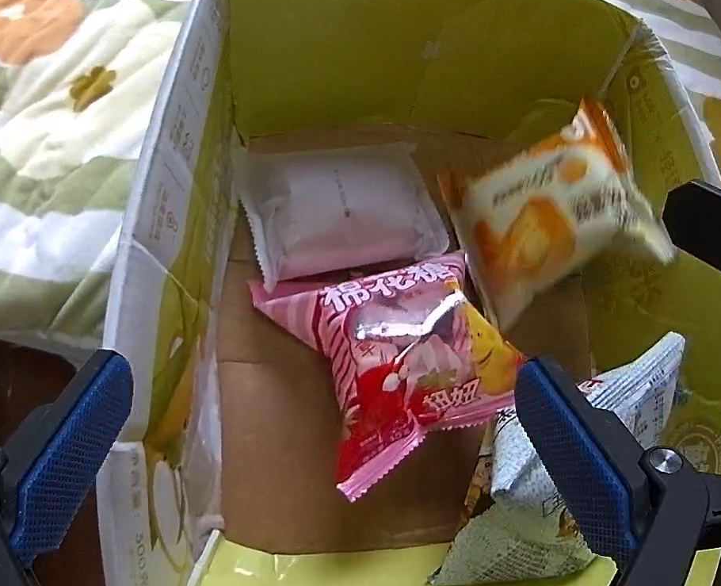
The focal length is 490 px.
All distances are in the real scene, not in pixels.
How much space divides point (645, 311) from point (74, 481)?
27.6cm

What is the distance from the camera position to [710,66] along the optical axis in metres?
0.763

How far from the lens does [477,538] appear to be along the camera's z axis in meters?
0.202

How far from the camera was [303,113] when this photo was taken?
0.945 feet

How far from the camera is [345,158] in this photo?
0.272 meters

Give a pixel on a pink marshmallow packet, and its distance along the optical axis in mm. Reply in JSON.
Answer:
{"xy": [398, 364], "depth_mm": 211}

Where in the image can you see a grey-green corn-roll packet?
[532,499]

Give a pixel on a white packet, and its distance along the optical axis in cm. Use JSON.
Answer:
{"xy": [342, 213], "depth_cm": 25.5}

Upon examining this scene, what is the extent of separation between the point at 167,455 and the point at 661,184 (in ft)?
0.923

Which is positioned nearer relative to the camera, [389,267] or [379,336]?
[379,336]

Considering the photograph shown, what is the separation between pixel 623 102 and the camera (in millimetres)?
262

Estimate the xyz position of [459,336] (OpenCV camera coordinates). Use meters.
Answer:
(0.045, 0.020, 0.219)

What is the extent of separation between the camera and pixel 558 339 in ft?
0.970

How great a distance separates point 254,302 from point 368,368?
0.076 m

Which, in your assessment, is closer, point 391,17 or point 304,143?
point 391,17

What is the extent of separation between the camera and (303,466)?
0.251 meters

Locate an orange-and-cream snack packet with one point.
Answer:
(556, 221)

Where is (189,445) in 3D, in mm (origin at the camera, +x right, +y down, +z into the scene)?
(-78, 73, 211)

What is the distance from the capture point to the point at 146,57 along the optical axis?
20.88 inches

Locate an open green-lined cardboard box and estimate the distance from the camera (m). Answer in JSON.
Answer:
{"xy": [366, 39], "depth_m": 0.247}

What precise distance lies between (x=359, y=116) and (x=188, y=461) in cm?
22.8

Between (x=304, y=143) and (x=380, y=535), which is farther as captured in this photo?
(x=304, y=143)
